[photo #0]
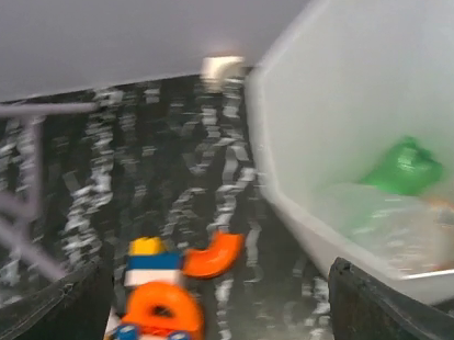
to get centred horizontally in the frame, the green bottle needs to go left.
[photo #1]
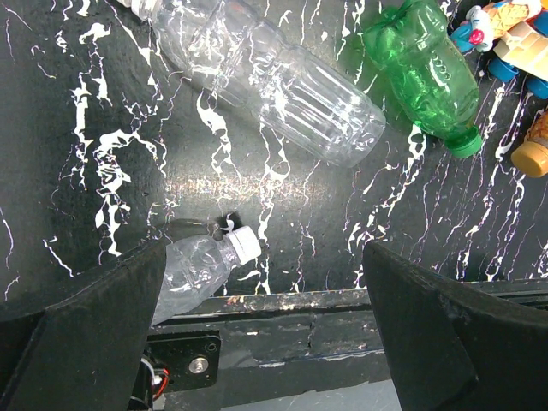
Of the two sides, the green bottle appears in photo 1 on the right.
